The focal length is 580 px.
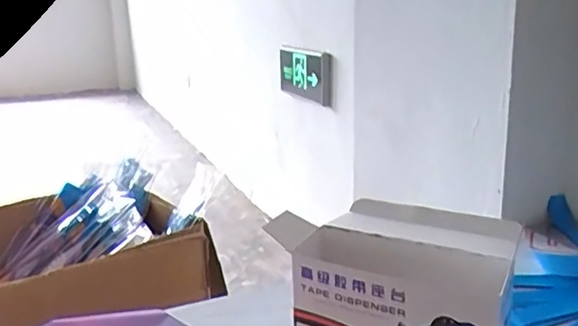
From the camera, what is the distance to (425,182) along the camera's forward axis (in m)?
1.18

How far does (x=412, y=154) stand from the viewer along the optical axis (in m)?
1.20

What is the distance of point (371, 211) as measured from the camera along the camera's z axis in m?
0.70

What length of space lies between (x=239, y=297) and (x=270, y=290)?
9.7 cm

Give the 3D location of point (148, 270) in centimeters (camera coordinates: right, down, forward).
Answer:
(-26.3, 20.2, 107.7)

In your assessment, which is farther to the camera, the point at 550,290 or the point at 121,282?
the point at 121,282

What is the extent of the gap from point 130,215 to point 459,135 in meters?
0.73

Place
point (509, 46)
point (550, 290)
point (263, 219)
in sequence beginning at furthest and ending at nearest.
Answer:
point (263, 219) → point (509, 46) → point (550, 290)

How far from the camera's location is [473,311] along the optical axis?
1.682ft

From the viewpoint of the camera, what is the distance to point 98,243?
4.045ft

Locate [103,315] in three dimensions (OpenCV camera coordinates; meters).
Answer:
(-0.216, 0.177, 0.668)

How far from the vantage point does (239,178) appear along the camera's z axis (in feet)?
8.40

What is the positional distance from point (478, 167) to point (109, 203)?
2.678 ft

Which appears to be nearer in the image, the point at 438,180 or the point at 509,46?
the point at 509,46

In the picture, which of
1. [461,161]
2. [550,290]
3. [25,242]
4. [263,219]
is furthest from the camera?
[263,219]

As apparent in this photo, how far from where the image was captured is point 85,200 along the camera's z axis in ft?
4.43

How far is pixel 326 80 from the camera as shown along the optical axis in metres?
1.62

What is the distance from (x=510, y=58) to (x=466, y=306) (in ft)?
1.48

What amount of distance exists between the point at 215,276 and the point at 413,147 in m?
0.49

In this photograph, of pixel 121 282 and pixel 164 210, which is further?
pixel 164 210

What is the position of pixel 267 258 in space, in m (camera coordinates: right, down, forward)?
(-0.072, 0.318, 1.928)

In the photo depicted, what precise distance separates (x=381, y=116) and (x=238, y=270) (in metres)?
0.80

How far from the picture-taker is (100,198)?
1337mm
